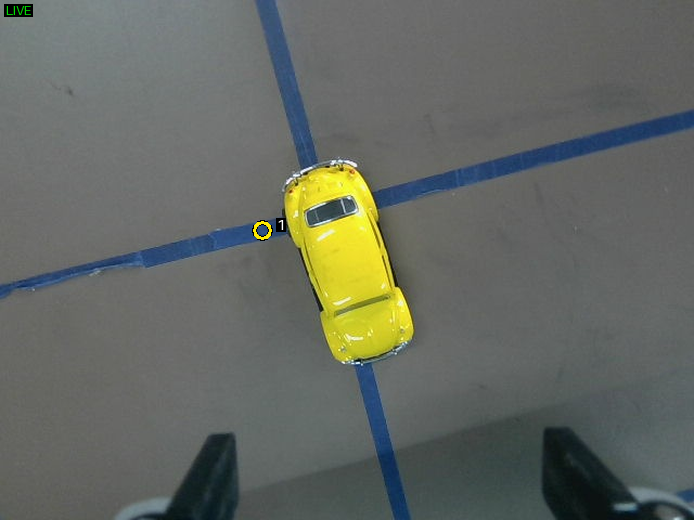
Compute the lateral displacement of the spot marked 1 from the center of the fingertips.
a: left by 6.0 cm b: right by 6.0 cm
a: left by 6.0 cm

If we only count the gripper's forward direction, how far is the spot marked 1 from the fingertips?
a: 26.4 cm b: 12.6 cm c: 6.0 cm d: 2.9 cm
b: 12.6 cm

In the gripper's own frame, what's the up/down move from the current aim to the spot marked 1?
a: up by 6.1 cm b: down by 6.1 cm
a: up by 6.1 cm

